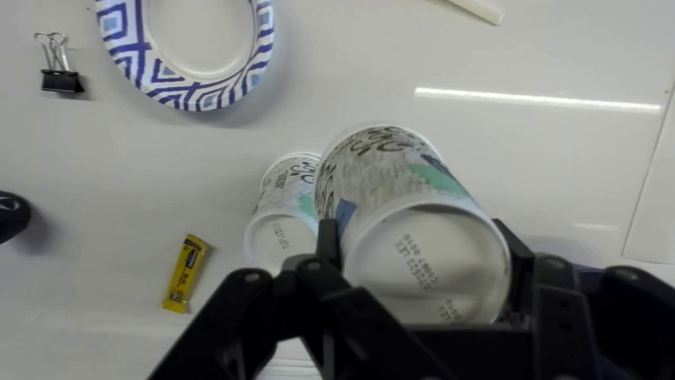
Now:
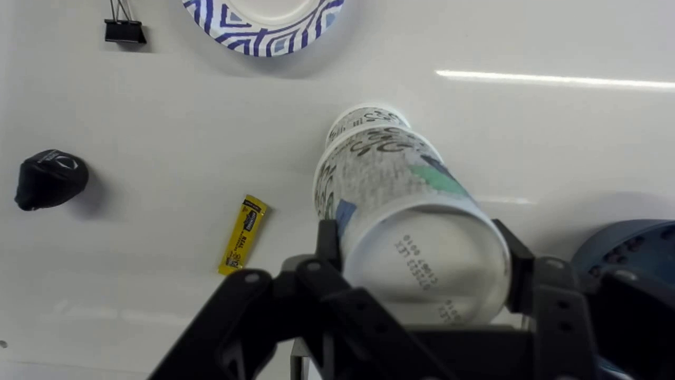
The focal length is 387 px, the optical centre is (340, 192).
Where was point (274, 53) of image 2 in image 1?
[203, 108]
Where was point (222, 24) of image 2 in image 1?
[154, 79]
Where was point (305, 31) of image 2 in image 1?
[232, 89]
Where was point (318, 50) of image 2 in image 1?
[251, 102]
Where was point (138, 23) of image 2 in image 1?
[75, 73]
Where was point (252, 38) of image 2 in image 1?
[183, 92]
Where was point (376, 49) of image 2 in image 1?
[306, 103]
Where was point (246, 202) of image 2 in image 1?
[187, 242]
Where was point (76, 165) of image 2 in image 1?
[17, 206]
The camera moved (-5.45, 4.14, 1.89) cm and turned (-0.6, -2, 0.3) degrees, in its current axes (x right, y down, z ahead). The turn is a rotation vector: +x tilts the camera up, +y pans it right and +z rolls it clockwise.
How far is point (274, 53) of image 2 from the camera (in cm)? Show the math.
In image 1: (203, 108)
Lens distortion: small
Corrected for the turn = (203, 108) rotated by (0.6, 2, -0.3) degrees = (217, 105)
Disparity in x = 217 - 274 = -57 px
Pixels from centre = 217 - 340 = -123 px
Depth = (focal length * move right - pixels from centre * move ahead) / disparity = (387 * (-5.45) - (-123) * 1.89) / (-57) = (-2109.15 - (-232.47)) / (-57) = -1876.68 / (-57) = 32.9 cm
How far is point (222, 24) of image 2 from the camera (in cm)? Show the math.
In image 1: (154, 79)
Lens distortion: small
Corrected for the turn = (154, 79) rotated by (0.6, 2, -0.3) degrees = (169, 77)
Disparity in x = 169 - 222 = -53 px
Pixels from centre = 169 - 340 = -171 px
Depth = (focal length * move right - pixels from centre * move ahead) / disparity = (387 * (-5.45) - (-171) * 1.89) / (-53) = (-2109.15 - (-323.19)) / (-53) = -1785.96 / (-53) = 33.7 cm
